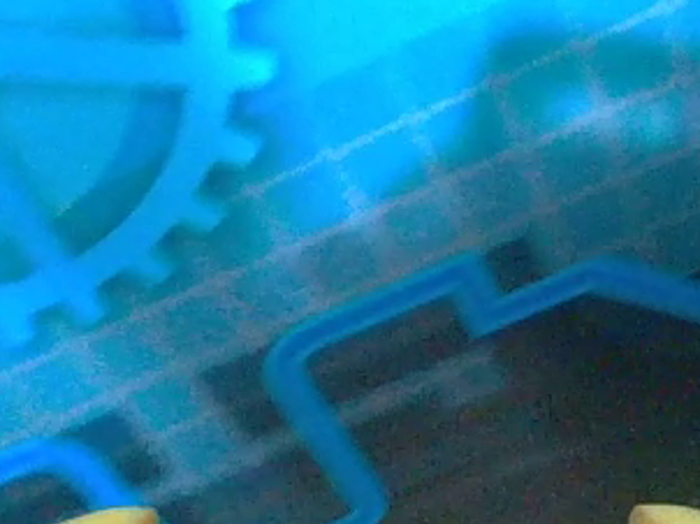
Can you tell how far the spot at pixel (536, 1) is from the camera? around 35.4 centimeters
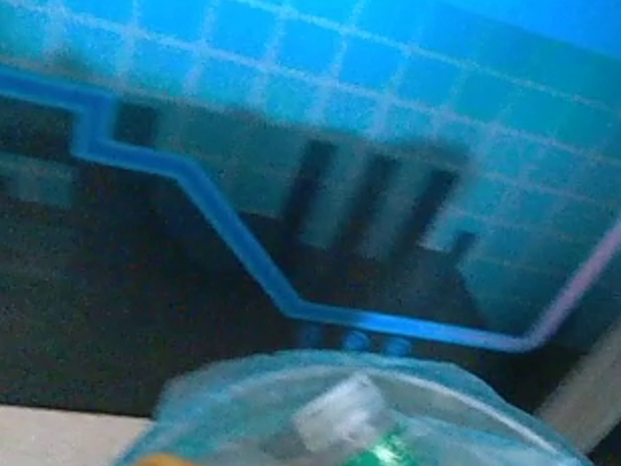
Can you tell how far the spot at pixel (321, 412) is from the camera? around 34.2 centimeters
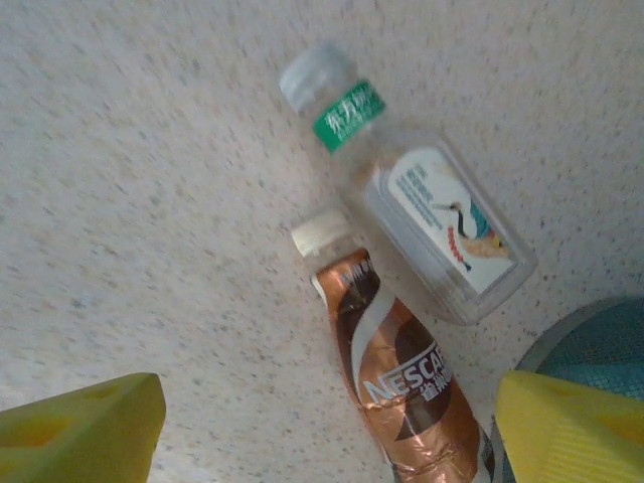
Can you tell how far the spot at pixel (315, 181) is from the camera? around 24.3 centimeters
